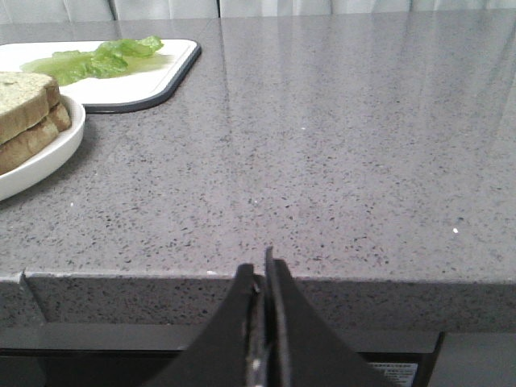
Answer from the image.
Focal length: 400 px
versus the bread at (33, 114), the lettuce at (106, 62) in camera depth: farther
In image terms, the vertical direction the plate at (54, 155) must move to reach the lettuce at (106, 62) is up.
The gripper is, relative to the bread at (33, 114) in this image, on the right.
Sideways direction for the plate at (54, 155) to reach alignment with the gripper, in image terms: right.
For it to be horizontally centred in the picture, the lettuce at (106, 62) would have to travel to the right.
The vertical direction in the image that takes the gripper toward the bread at (33, 114) is up.
